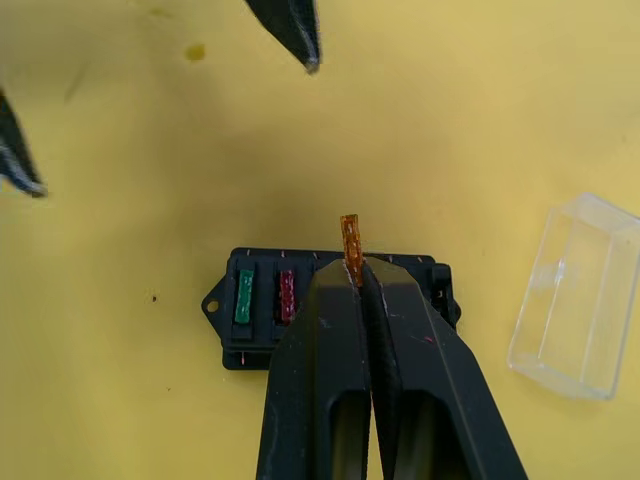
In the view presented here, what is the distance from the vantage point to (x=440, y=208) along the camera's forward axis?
0.671ft

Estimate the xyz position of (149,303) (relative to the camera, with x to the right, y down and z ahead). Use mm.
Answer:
(-74, 27, 170)

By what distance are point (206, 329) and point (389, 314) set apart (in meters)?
0.121

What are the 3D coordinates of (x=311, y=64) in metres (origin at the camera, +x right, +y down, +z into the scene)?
(-0.003, -0.050, 0.111)

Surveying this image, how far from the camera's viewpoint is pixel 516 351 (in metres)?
0.180

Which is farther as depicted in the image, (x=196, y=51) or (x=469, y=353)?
(x=196, y=51)

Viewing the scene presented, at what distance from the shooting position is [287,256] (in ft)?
0.539

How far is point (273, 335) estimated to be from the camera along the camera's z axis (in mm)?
150

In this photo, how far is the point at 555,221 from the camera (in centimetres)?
20.8

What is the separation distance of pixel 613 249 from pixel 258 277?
18.2 cm

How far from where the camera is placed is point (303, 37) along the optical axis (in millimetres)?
109

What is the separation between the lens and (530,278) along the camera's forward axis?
0.195 metres

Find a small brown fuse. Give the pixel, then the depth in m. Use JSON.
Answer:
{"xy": [350, 241], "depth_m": 0.100}

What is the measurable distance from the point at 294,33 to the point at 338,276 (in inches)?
2.85

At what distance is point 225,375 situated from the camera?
166 mm

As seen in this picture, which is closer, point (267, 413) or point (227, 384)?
point (267, 413)

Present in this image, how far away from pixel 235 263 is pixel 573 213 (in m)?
0.180

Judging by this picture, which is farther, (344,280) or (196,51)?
(196,51)
